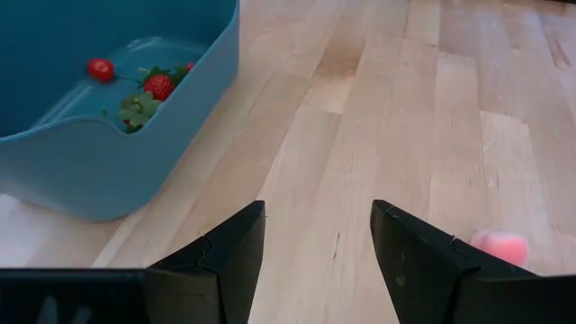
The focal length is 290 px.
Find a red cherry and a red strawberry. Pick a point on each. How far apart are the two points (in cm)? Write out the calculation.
Red cherry: pixel (101, 67), depth ≈ 31.8 cm
Red strawberry: pixel (158, 85), depth ≈ 28.8 cm
Offset in the image plane ≈ 8.3 cm
Depth offset = 31.8 - 28.8 = 3.0 cm
Total distance = √(offset in the image plane² + depth offset²) = √(8.3² + 3.0²) = 8.8 cm
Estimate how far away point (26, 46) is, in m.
0.268
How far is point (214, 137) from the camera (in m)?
0.288
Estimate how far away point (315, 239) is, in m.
0.227
